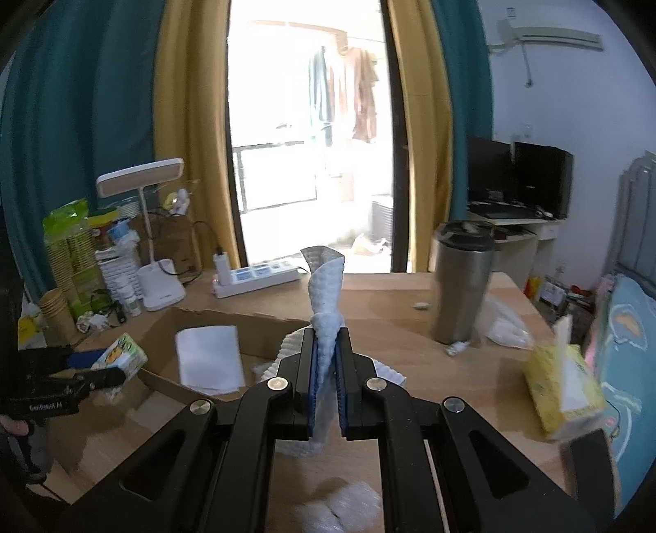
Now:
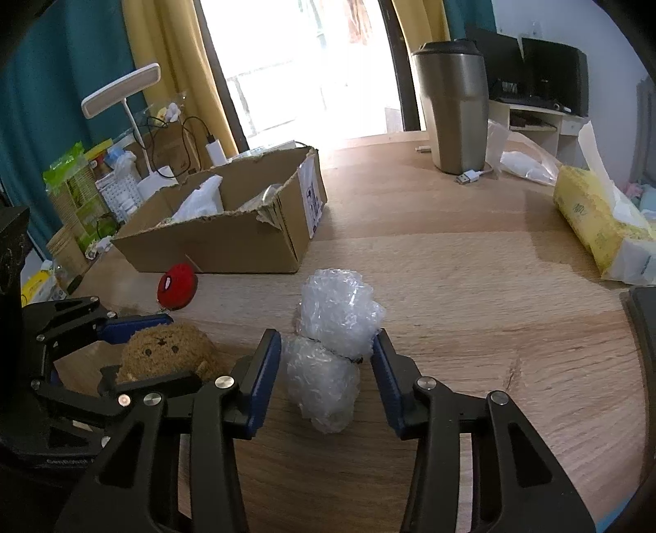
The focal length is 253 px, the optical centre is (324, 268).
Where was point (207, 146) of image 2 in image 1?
[214, 258]
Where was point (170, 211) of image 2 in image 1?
[178, 330]
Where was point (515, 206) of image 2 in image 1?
[489, 380]
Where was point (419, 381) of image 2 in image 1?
on the gripper
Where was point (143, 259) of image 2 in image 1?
[160, 388]
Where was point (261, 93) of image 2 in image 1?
[260, 173]
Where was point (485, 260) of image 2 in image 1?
hidden
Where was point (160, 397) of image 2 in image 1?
on the gripper
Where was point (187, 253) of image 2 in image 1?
hidden
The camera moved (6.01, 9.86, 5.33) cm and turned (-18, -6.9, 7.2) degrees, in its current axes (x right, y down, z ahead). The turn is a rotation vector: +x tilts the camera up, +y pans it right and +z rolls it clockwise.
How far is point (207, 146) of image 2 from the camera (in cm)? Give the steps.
Match in image 1: (214, 258)
Lens distortion: too large to triangulate
Depth by eye: about 41.3 cm
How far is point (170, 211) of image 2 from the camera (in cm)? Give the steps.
Match in image 1: (178, 330)
Lens distortion: too large to triangulate
Depth by eye: about 33.8 cm
